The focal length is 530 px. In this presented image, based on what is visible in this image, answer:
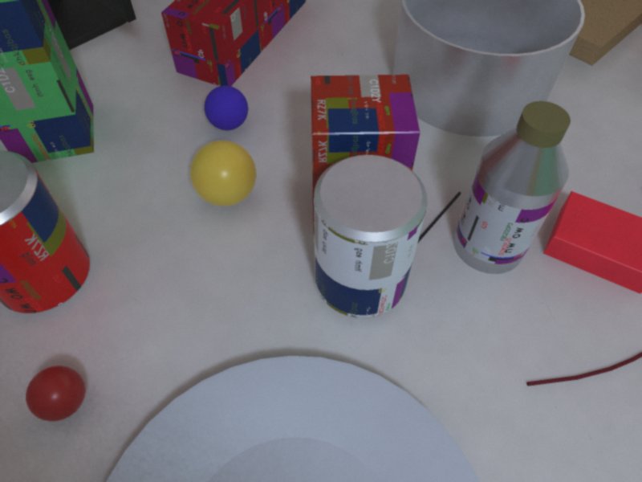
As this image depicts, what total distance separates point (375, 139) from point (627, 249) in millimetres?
225

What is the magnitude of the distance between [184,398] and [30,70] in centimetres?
29.5

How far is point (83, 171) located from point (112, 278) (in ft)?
0.427

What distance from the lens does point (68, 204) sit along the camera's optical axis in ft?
1.570

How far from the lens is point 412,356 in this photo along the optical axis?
1.298ft

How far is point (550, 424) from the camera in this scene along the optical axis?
367mm

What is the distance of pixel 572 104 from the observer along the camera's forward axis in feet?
1.836

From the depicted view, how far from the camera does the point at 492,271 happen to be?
1.425 ft

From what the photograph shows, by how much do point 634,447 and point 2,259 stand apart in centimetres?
44.2

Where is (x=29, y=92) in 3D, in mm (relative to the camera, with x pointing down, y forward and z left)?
(-125, 449, 247)

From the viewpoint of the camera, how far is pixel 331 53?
0.610 metres

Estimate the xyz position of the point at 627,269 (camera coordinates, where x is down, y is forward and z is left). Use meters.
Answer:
(0.022, 0.414, -0.240)

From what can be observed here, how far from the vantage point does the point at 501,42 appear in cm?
61.0

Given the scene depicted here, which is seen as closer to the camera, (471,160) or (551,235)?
(551,235)

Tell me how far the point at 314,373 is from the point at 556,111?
237 millimetres

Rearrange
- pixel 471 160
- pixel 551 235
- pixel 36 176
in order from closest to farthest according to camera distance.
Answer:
pixel 36 176, pixel 551 235, pixel 471 160

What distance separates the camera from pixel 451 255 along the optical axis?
44.8 centimetres

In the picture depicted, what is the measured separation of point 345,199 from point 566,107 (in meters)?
0.345

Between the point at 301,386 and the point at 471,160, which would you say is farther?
the point at 471,160

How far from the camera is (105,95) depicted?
565mm

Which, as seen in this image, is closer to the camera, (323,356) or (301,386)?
(301,386)

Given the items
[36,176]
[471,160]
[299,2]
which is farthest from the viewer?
[299,2]

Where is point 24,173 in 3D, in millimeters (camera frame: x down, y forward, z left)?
(-44, 352, 197)
